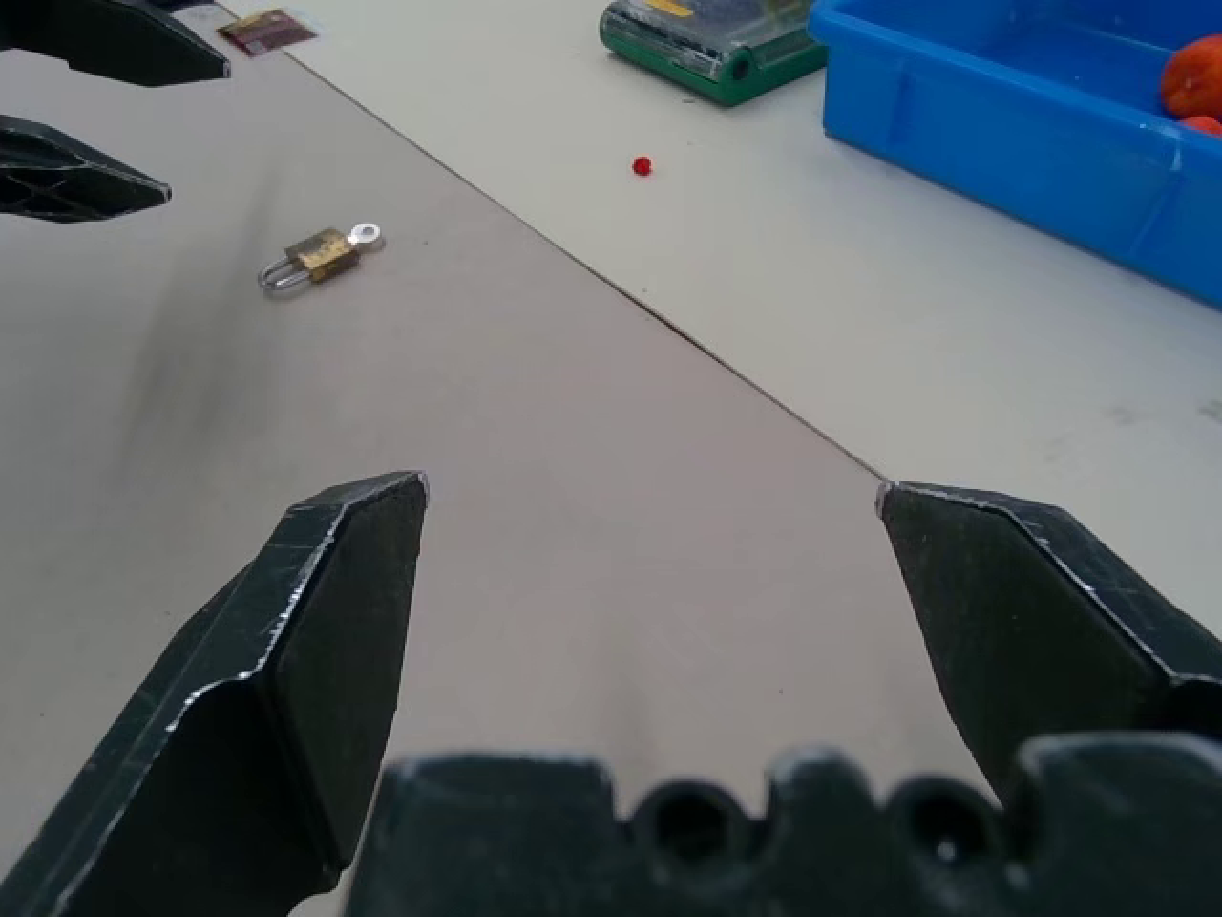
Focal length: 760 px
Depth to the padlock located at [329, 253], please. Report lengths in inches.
13.1
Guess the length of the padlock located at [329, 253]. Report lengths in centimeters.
6.2
